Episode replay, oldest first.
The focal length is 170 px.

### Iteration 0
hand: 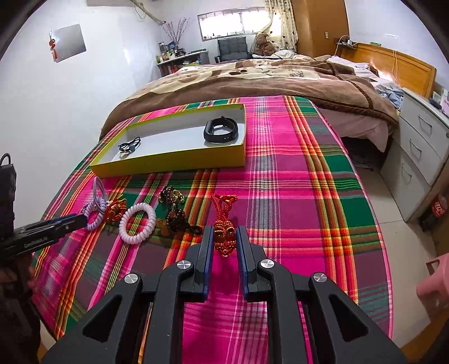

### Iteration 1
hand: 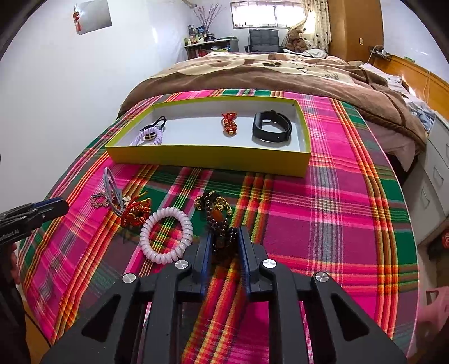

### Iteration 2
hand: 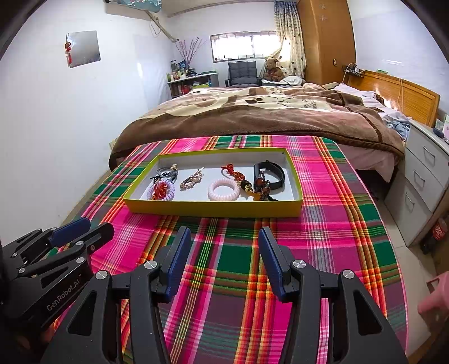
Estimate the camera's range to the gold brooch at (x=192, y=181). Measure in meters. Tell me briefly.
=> That's 0.318m.
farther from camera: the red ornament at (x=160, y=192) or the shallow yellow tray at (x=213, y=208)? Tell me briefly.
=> Farther: the red ornament
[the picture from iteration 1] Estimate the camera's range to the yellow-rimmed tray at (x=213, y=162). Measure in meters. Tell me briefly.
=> 0.187m, roughly.
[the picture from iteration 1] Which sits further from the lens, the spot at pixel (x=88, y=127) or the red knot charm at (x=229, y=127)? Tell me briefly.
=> The spot at pixel (x=88, y=127) is the farther one.
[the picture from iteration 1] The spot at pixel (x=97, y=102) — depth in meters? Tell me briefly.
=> About 1.078m from the camera.
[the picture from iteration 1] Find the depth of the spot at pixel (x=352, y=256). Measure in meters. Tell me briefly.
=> 0.108m.
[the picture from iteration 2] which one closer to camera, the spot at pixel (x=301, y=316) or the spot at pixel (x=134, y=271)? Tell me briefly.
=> The closer one is the spot at pixel (x=301, y=316).
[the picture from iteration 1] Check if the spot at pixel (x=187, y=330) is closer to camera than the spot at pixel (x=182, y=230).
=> yes
